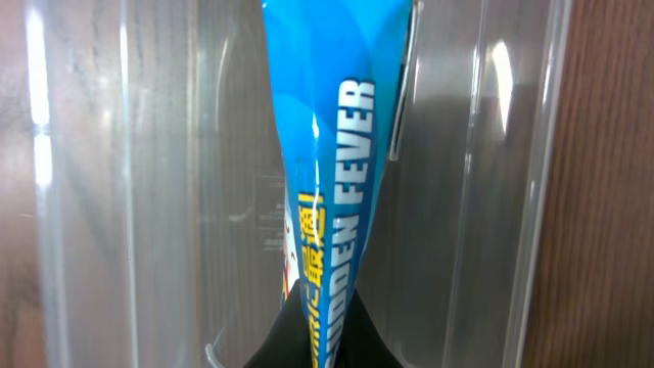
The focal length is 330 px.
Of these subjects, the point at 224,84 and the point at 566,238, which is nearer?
the point at 224,84

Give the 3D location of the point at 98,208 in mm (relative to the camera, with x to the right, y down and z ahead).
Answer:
(-121, 14, 176)

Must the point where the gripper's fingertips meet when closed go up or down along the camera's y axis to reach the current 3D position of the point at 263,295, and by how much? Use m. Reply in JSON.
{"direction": "down", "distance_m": 0.031}

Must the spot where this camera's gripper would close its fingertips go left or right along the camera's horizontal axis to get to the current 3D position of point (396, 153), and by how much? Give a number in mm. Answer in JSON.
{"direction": "right", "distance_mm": 41}

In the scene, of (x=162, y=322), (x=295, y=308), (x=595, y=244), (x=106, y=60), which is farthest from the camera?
(x=595, y=244)

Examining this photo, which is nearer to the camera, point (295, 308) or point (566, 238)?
point (295, 308)

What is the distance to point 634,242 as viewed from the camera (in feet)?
0.69

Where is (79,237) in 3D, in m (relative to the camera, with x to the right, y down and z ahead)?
(-0.132, 0.030, 0.177)

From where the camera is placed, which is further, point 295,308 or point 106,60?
point 106,60

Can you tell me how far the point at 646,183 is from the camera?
20.6 cm

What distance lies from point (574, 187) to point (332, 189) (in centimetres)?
21.4

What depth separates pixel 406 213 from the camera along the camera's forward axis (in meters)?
0.19

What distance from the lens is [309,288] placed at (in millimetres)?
57

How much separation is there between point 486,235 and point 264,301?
0.14m

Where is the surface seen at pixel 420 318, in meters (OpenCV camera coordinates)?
(0.060, 0.084, 0.204)

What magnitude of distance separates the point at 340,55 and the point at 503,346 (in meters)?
0.23

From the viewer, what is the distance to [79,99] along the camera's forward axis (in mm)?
168

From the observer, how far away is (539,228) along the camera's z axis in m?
0.20

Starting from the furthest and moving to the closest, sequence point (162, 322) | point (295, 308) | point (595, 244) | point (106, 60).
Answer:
point (595, 244) → point (162, 322) → point (106, 60) → point (295, 308)

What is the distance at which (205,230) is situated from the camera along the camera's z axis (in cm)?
18.3

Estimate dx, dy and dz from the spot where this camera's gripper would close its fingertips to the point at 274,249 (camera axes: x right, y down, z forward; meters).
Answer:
(-0.028, 0.003, 0.094)

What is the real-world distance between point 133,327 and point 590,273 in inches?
11.10

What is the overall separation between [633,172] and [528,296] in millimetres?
101

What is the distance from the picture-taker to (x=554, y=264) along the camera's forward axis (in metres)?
0.21

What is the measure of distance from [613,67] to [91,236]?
0.31 m

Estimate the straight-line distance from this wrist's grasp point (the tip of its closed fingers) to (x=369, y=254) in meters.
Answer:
0.10

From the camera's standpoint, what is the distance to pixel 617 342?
0.724 feet
